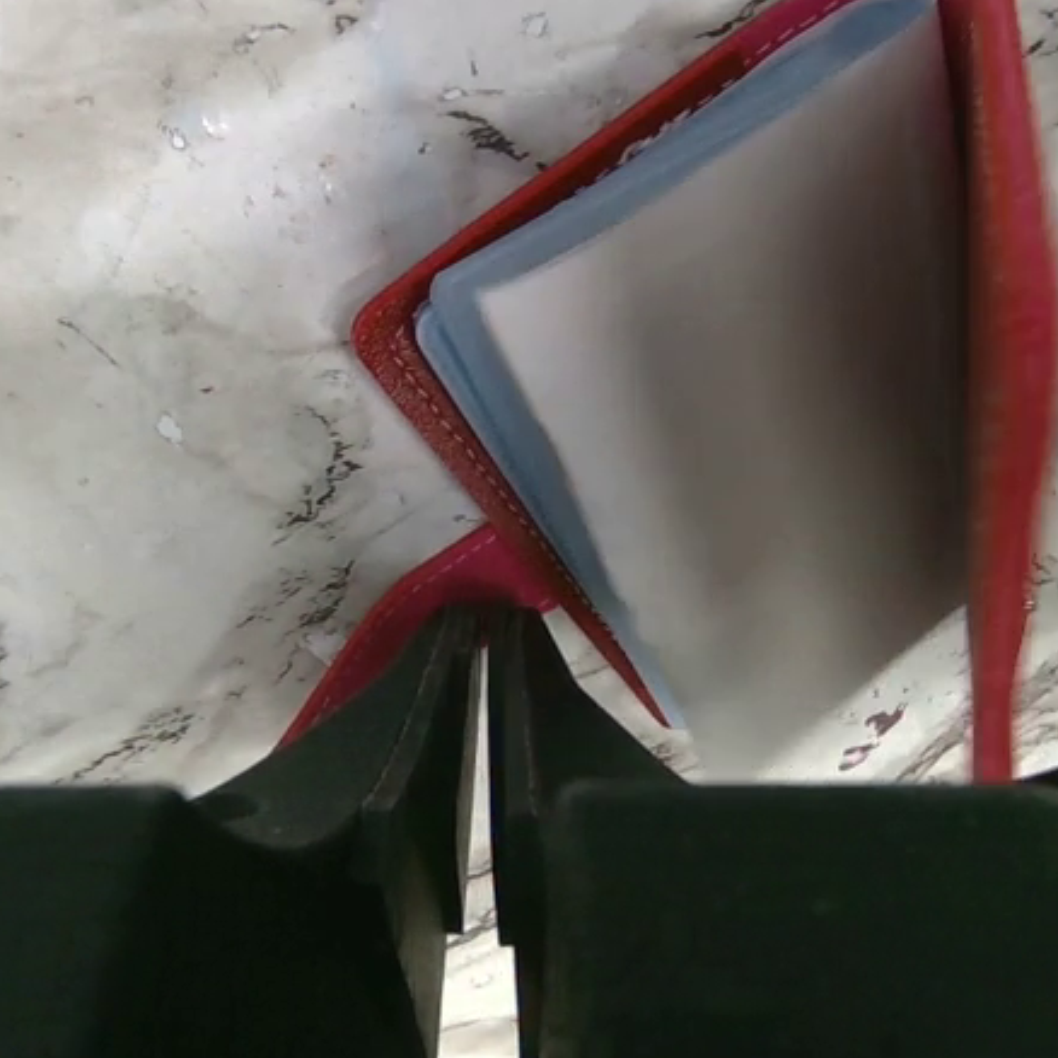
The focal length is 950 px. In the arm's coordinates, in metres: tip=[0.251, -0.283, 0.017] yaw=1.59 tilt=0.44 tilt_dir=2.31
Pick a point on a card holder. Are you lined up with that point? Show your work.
Card holder: pixel (762, 399)
Going straight down, the gripper lands at: (484, 627)
Error right in the picture ≈ 0.039 m
Error up in the picture ≈ 0.036 m
Picture right, in the arm's axes = (cos(yaw), sin(yaw)) = (cos(1.59), sin(1.59)) = (-0.019, 1.000)
Picture up, in the arm's axes = (-sin(yaw), cos(yaw)) = (-1.000, -0.019)
Move = error right * picture right + error up * picture up = 0.039 * (-0.019, 1.000) + 0.036 * (-1.000, -0.019) = (-0.037, 0.038) m
Target = tip + move = (0.251, -0.283) + (-0.037, 0.038) = (0.214, -0.245) m
Length of the move = sqrt((-0.037)^2 + 0.038^2) = 0.053 m
Lined up (within 0.02 m)? 0.053 >= 0.02, so no
